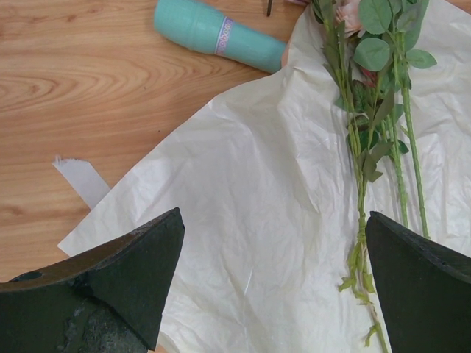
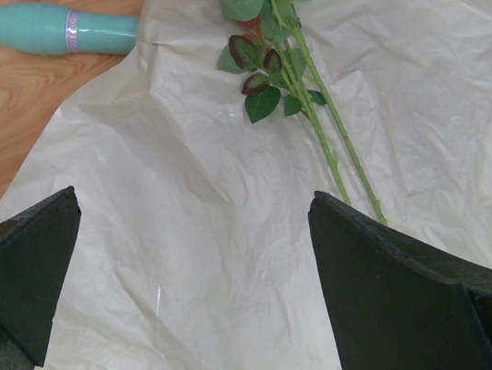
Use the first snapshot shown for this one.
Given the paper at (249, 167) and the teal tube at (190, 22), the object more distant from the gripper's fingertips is the teal tube.
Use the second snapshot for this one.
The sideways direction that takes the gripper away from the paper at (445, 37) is left.
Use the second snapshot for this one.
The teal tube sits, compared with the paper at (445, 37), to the left in the photo.
